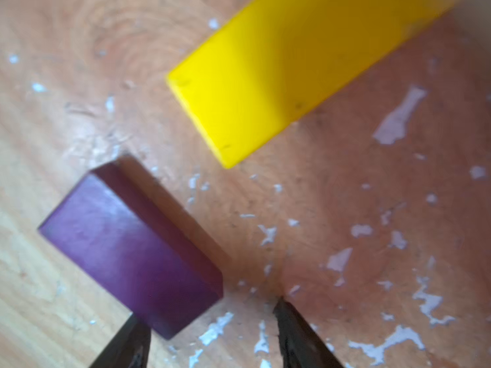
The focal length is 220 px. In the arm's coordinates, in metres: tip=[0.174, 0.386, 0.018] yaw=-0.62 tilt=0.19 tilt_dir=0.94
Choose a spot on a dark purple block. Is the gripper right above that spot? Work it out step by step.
Dark purple block: at (107, 228)
Where the gripper would land: (216, 310)
Error right in the image ≈ -0.034 m
Error up in the image ≈ 0.044 m
Image right, in the arm's axes = (cos(yaw), sin(yaw)) = (cos(-0.62), sin(-0.62)) = (0.814, -0.581)
Image up, in the arm's axes = (-sin(yaw), cos(yaw)) = (0.581, 0.814)
Move = error right × image right + error up × image up = -0.034 × (0.814, -0.581) + 0.044 × (0.581, 0.814) = (-0.002, 0.056) m
Goal = tip + move = (0.174, 0.386) + (-0.002, 0.056) = (0.172, 0.442) m
Length of the move = √((-0.002)² + 0.056²) = 0.056 m
Lined up (within 0.02 m)? 0.056 ≥ 0.02, so no
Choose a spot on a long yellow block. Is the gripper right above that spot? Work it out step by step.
Long yellow block: at (297, 44)
Where the gripper would land: (216, 310)
Error right in the image ≈ 0.020 m
Error up in the image ≈ 0.092 m
Image right, in the arm's axes = (cos(yaw), sin(yaw)) = (cos(-0.62), sin(-0.62)) = (0.814, -0.581)
Image up, in the arm's axes = (-sin(yaw), cos(yaw)) = (0.581, 0.814)
Move = error right × image right + error up × image up = 0.020 × (0.814, -0.581) + 0.092 × (0.581, 0.814) = (0.070, 0.063) m
Goal = tip + move = (0.174, 0.386) + (0.070, 0.063) = (0.244, 0.449) m
Length of the move = √(0.070² + 0.063²) = 0.094 m
Lined up (within 0.02 m)? 0.094 ≥ 0.02, so no
